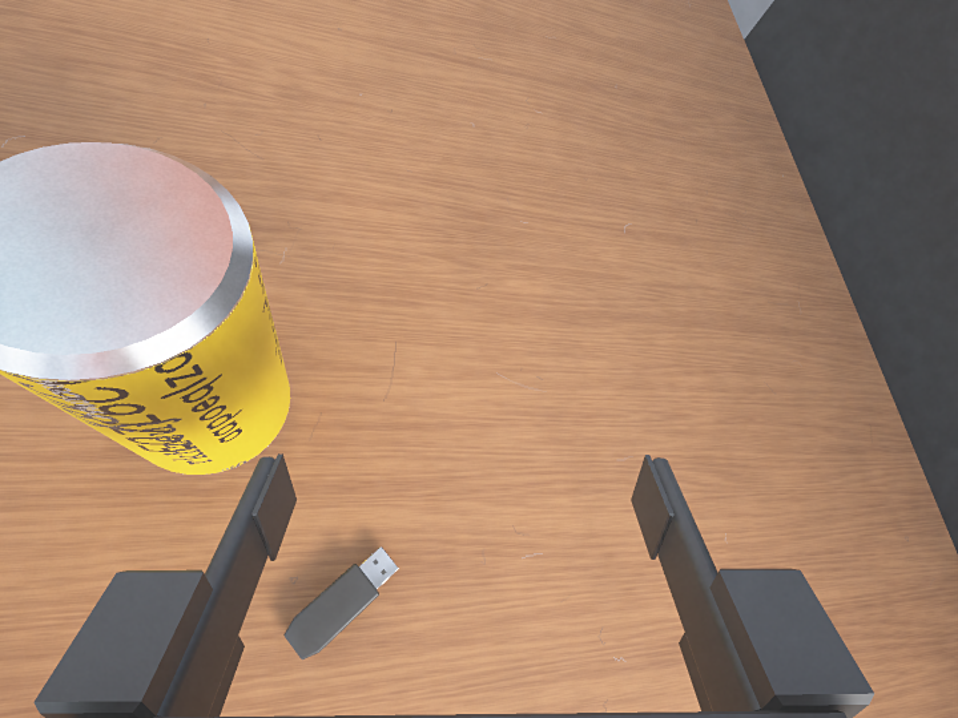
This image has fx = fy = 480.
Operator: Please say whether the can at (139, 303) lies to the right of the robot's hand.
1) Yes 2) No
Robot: 2) No
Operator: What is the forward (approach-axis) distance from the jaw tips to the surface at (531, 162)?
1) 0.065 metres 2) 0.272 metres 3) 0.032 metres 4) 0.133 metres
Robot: 2) 0.272 metres
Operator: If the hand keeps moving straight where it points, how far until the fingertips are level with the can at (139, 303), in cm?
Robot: 1.6 centimetres.
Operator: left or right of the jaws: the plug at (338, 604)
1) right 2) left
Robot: 2) left
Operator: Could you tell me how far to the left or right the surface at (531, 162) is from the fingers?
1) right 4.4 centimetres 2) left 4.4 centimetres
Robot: 1) right 4.4 centimetres
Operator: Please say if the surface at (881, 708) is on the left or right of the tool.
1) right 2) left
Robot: 1) right
